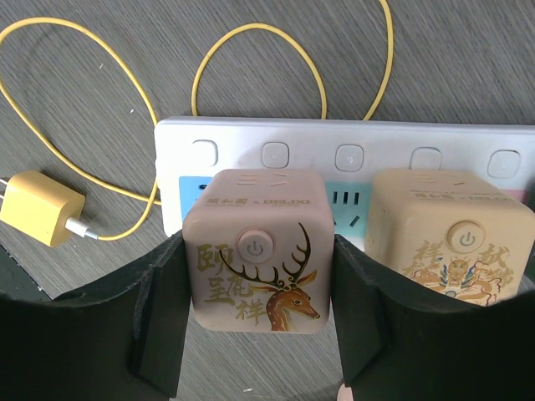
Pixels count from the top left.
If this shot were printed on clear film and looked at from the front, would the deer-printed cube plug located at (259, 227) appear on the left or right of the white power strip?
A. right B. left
B. left
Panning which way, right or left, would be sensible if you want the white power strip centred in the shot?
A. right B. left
A. right
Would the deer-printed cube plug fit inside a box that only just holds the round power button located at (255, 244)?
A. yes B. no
B. no
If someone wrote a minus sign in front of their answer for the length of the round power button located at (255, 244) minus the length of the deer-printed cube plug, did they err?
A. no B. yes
A. no
